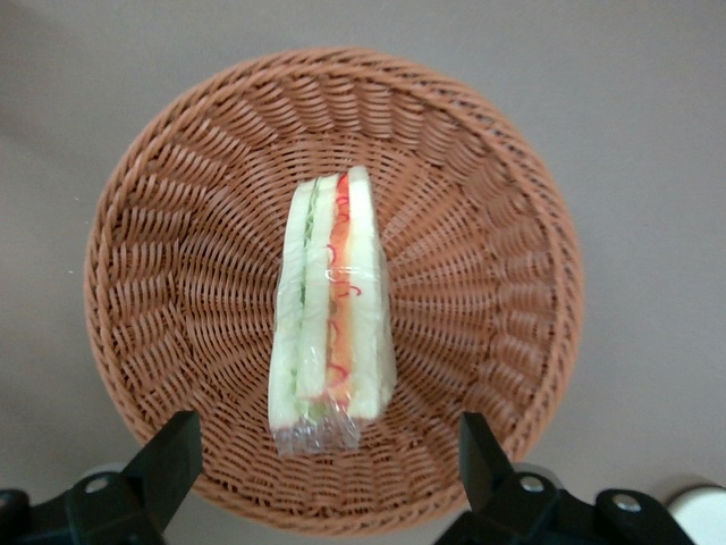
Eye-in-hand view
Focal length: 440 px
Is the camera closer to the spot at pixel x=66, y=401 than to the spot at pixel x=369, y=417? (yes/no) No
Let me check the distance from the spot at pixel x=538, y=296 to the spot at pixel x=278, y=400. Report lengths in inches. 6.4 inches
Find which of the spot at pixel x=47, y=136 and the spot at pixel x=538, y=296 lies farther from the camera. The spot at pixel x=47, y=136
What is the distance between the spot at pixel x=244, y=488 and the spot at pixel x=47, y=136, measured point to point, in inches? 10.8 inches
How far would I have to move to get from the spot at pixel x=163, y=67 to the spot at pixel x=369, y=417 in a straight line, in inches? 10.4 inches
